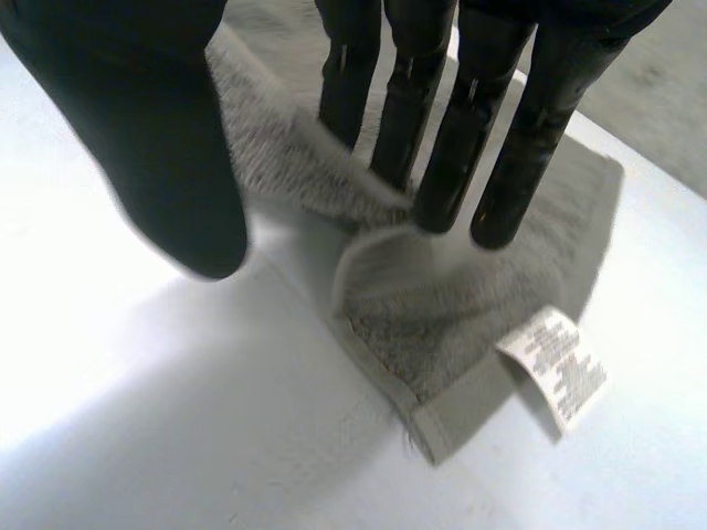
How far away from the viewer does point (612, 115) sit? about 540mm
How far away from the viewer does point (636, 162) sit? about 505mm
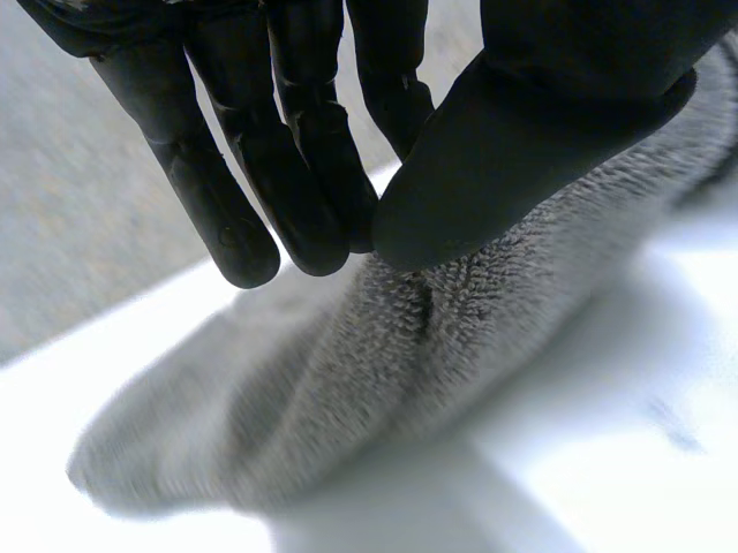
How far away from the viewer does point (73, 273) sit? about 654mm
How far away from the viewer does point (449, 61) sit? about 826mm
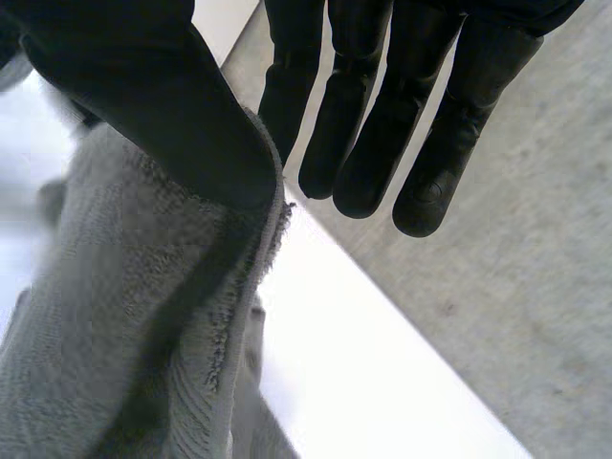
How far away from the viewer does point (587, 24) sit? about 572mm
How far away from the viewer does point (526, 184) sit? about 618mm
